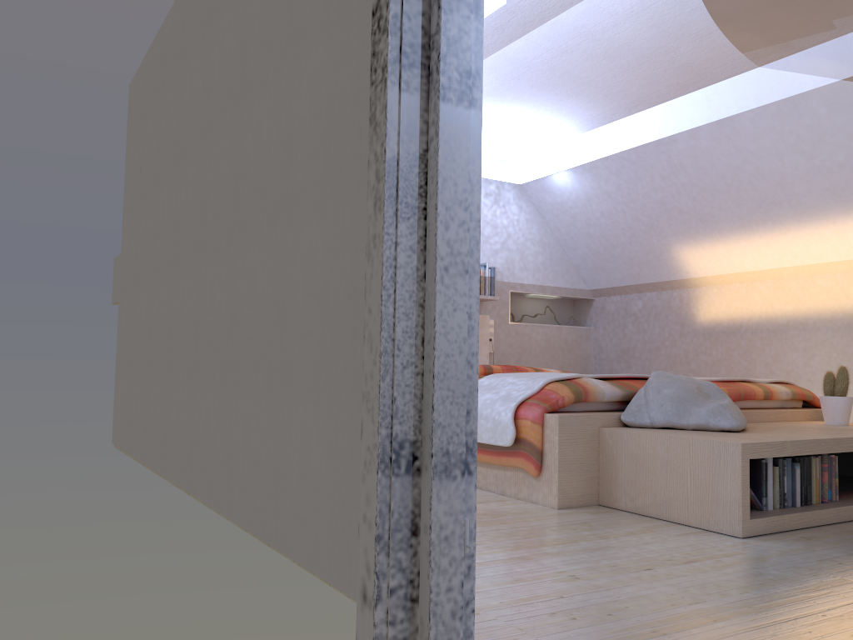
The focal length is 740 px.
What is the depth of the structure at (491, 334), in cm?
641.4
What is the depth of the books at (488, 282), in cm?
627.1
